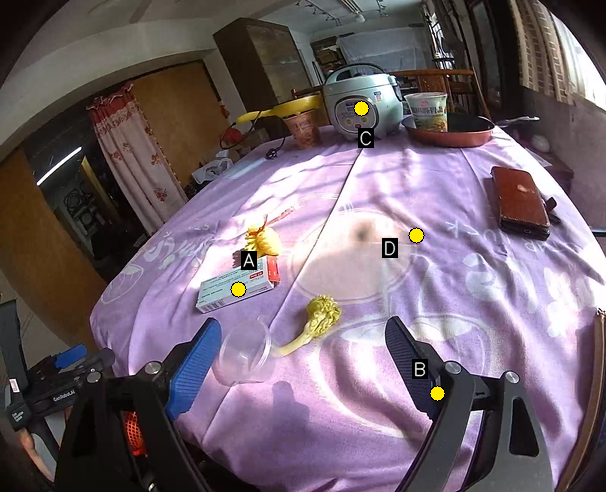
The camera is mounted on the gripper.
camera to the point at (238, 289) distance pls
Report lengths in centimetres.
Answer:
25.9
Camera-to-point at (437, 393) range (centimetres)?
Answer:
6.1
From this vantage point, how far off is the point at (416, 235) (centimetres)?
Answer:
25.1
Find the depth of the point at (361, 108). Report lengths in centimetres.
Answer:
47.5
